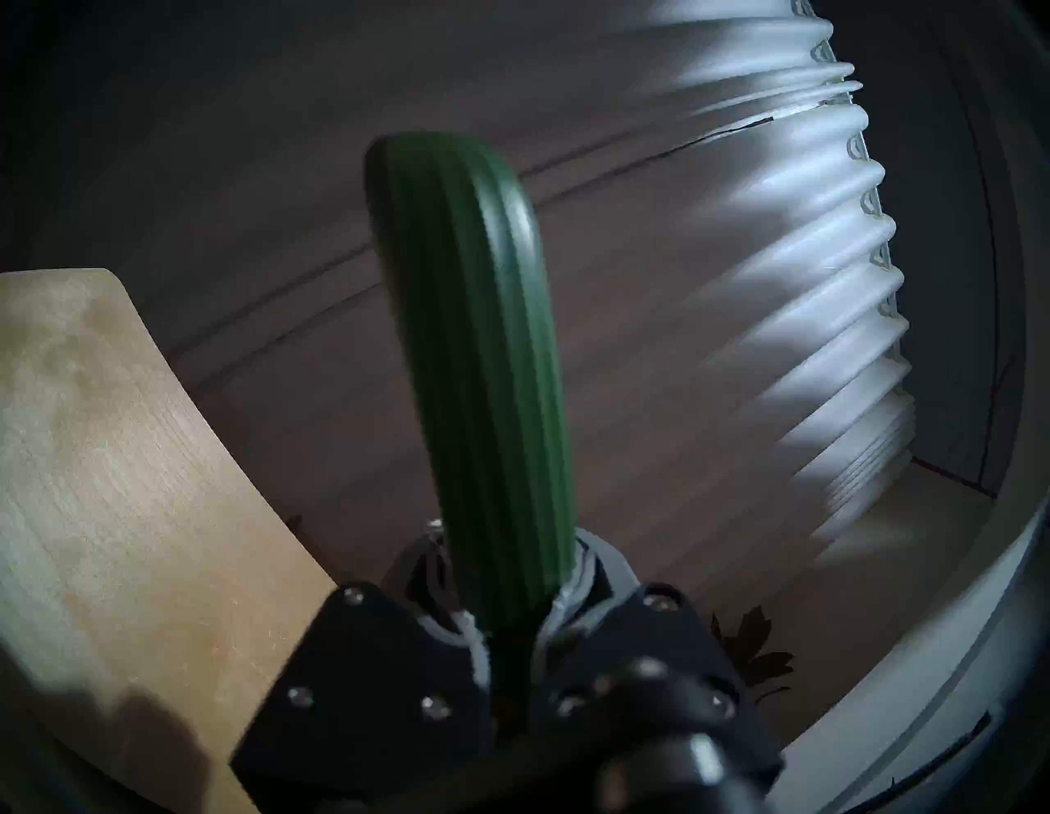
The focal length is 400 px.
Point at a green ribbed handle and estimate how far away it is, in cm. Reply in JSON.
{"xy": [453, 221], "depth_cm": 6.2}
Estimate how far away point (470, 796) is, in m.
0.04
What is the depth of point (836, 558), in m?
1.71
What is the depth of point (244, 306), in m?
0.81
